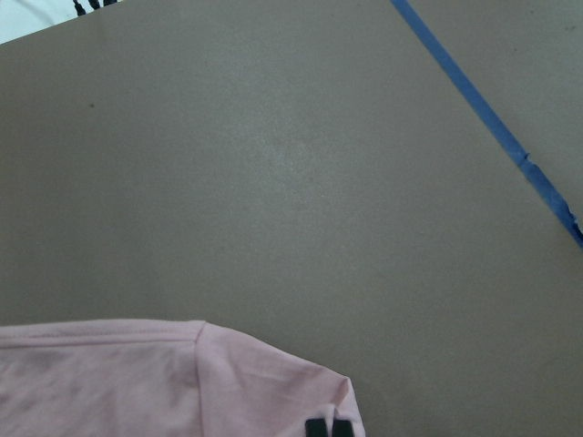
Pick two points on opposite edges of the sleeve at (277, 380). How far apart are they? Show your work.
True size ~ 7.1 cm
Opposite edges: (199, 380), (349, 380)
Size in pixels = 349 - 199 = 150 px
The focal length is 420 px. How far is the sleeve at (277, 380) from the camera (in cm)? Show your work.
Depth = focal length * true size / size in pixels = 420 * 7.1 / 150 = 19.9 cm
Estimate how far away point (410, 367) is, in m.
0.201
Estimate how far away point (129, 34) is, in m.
0.287
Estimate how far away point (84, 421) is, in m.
0.193
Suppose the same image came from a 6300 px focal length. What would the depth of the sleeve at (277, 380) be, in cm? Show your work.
Depth = focal length * true size / size in pixels = 6300 * 7.1 / 150 = 298.2 cm
